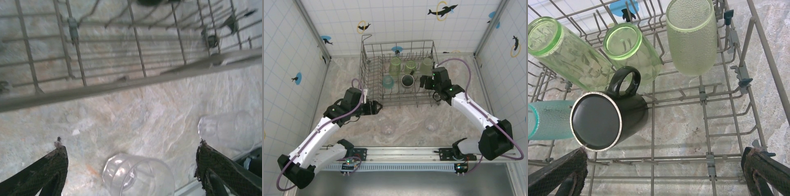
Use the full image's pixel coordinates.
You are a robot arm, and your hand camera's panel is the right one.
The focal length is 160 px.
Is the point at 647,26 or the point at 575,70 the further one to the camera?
the point at 647,26

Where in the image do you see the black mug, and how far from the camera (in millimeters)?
(603, 120), 205 millimeters

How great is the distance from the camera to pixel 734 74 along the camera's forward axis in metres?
0.31

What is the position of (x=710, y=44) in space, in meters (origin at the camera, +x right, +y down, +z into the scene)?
(0.069, -0.074, 0.219)

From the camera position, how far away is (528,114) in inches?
9.31

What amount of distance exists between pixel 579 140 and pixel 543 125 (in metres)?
0.07

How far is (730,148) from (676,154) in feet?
0.30

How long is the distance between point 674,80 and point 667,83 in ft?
0.06

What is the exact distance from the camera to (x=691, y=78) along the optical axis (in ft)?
1.09

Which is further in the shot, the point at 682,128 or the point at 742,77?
the point at 682,128

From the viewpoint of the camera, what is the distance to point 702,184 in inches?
9.79

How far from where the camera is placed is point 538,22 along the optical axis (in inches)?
9.13

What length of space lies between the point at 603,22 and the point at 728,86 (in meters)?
0.43

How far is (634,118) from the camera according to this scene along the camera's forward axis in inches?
9.24

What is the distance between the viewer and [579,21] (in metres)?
0.51

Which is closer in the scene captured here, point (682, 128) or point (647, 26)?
point (682, 128)

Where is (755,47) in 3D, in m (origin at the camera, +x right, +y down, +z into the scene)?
(0.192, -0.104, 0.321)

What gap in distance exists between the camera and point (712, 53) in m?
0.24
